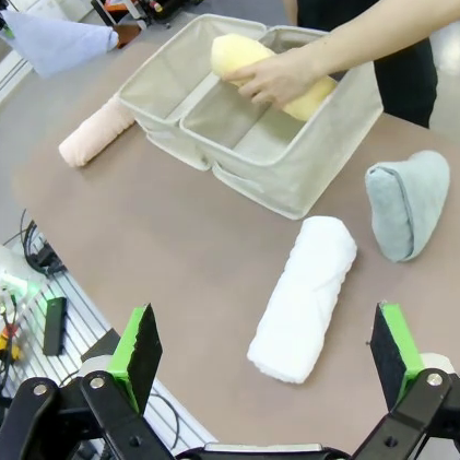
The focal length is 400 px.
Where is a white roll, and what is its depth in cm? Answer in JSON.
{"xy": [286, 344], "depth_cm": 46.3}
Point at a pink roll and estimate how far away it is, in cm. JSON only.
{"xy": [102, 127], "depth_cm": 86.9}
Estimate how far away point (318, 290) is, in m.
0.49
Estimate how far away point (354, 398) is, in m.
0.47
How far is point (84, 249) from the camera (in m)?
0.77
